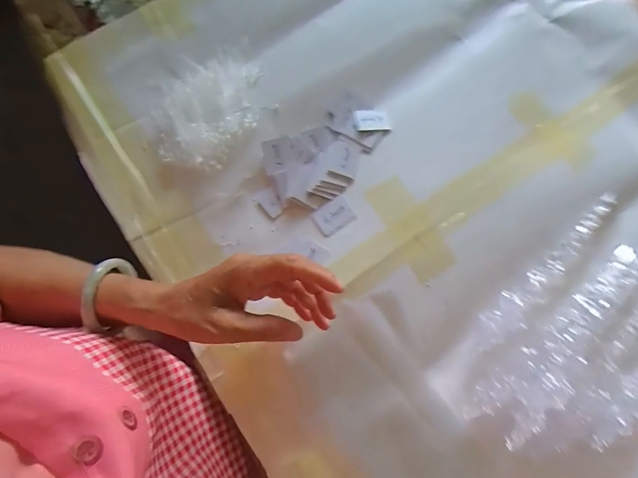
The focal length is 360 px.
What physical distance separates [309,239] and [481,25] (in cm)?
37.4

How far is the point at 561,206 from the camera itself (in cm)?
39.6

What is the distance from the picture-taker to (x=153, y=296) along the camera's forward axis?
0.970 ft

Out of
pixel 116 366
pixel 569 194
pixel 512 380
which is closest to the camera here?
pixel 116 366

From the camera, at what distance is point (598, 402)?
333 millimetres

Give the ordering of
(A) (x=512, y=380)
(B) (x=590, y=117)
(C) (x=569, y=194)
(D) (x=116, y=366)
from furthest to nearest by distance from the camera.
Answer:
(B) (x=590, y=117) → (C) (x=569, y=194) → (A) (x=512, y=380) → (D) (x=116, y=366)

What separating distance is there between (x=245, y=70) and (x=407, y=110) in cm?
20.1

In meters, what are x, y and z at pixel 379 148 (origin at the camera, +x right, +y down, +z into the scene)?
(0.071, -0.105, 0.420)

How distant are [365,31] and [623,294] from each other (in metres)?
0.41

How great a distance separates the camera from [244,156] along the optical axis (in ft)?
1.35

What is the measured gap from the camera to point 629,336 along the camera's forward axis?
362 millimetres

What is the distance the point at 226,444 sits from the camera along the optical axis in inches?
14.33

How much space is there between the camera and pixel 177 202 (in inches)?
16.23

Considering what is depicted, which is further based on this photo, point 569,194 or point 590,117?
point 590,117

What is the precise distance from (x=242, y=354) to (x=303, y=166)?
211 millimetres

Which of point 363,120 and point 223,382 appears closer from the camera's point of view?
point 223,382

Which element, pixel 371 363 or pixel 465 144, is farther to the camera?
pixel 465 144

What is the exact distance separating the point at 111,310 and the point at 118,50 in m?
0.37

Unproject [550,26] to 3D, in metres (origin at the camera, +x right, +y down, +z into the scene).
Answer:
(0.307, -0.283, 0.479)

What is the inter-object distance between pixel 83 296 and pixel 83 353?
2.23 inches

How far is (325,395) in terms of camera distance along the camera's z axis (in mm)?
358

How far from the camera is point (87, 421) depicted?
0.736 feet

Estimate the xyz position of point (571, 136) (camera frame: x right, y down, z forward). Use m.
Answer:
(0.296, -0.120, 0.422)
